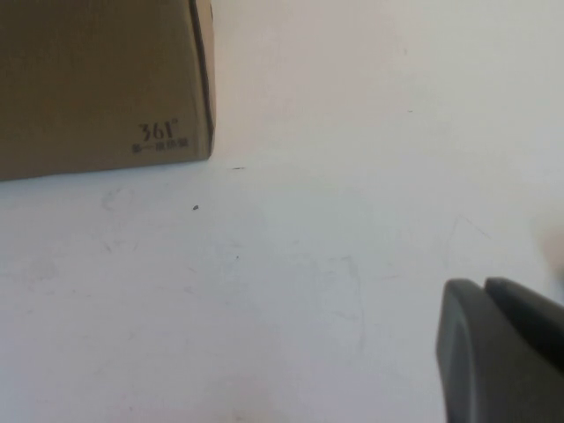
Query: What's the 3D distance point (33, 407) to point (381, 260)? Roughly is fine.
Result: 18 cm
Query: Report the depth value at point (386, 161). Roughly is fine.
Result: 36 cm
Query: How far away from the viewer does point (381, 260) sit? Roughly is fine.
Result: 29 cm
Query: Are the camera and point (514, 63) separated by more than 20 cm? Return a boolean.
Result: true
